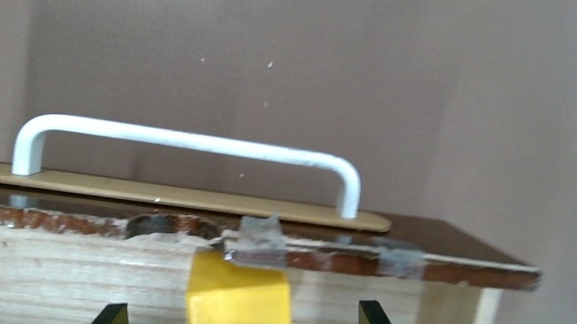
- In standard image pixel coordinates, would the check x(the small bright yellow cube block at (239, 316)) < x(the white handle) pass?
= no
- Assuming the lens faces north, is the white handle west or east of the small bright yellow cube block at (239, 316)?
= west
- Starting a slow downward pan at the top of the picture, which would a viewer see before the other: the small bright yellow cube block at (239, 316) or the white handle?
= the white handle
